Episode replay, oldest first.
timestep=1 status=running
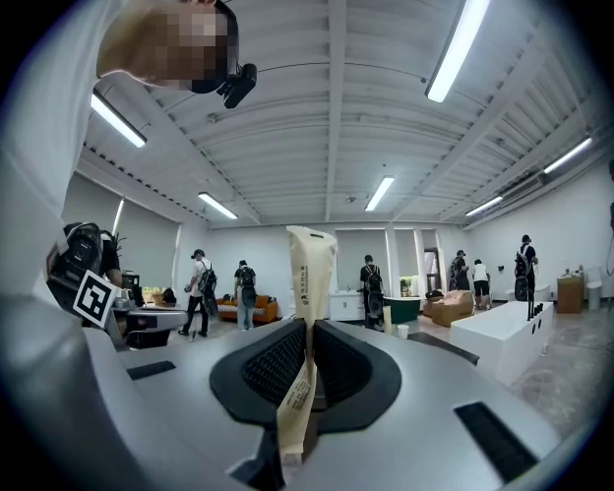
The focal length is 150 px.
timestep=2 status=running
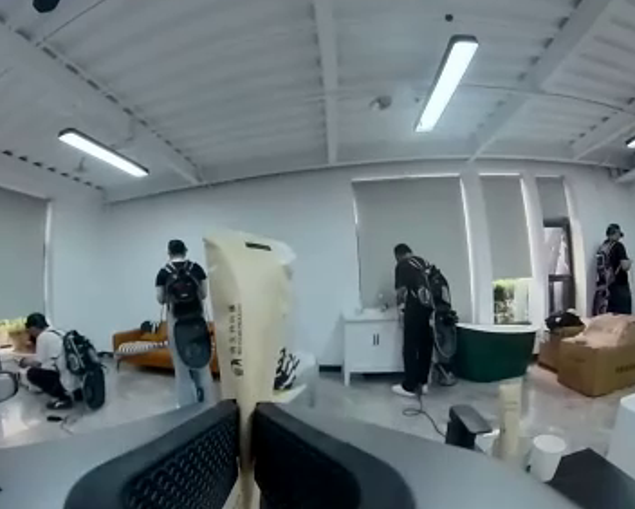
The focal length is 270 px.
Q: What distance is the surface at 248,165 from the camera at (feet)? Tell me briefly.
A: 11.6 feet from the camera.
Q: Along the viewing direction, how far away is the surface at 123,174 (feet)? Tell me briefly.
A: Depth: 10.7 feet.
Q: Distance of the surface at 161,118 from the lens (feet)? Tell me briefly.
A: Roughly 7.5 feet from the viewpoint.
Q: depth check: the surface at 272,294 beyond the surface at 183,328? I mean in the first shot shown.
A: Yes.
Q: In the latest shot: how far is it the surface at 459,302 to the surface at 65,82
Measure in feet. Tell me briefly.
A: Around 15.4 feet, point to point.
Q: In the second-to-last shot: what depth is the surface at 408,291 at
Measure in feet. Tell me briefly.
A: Maybe 12.2 feet.
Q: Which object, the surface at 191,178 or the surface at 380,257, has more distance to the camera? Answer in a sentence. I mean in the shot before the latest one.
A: The surface at 380,257 is deeper.
